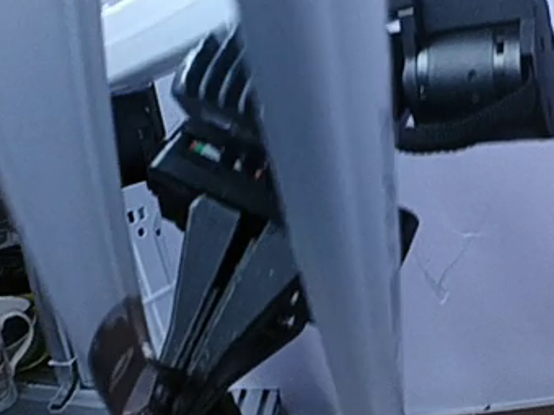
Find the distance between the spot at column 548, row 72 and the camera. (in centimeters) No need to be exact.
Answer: 20 centimeters.
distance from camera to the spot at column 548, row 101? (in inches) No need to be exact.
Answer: 8 inches.
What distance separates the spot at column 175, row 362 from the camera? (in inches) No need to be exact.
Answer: 7 inches.
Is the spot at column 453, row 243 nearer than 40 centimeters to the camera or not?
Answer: No.
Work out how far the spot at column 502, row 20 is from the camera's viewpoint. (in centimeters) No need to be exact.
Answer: 20 centimeters.
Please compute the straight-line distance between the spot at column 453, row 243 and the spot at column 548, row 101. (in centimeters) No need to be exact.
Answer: 42 centimeters.
